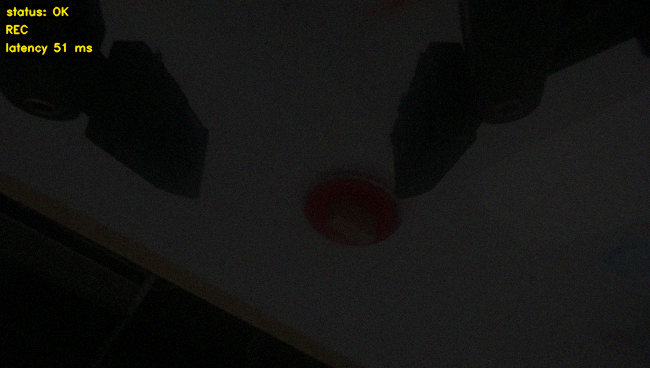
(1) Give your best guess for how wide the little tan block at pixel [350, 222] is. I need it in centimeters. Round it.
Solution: 2
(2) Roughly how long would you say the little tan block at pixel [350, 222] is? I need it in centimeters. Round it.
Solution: 4
